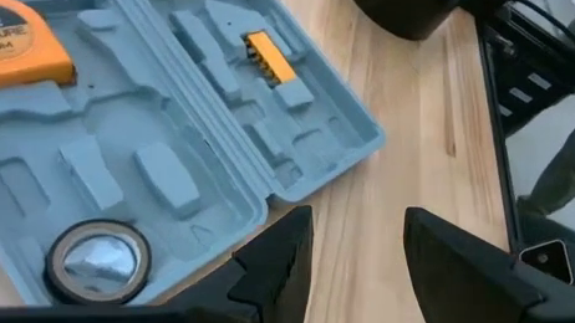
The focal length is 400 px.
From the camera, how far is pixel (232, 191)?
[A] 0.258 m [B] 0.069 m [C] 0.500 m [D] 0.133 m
[A]
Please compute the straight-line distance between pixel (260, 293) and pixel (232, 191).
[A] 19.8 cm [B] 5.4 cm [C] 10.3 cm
[A]
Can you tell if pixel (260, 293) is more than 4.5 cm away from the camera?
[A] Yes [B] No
[A]
